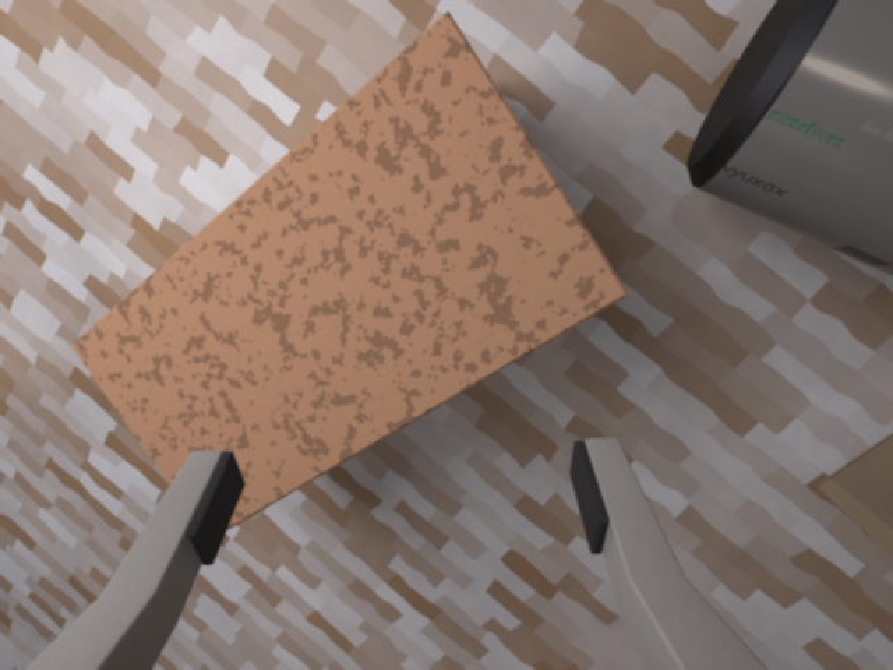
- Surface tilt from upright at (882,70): 86°
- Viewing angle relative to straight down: 19°
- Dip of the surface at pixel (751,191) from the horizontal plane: 68°
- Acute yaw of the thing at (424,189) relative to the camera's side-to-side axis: 35°
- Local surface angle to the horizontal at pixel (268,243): 0°
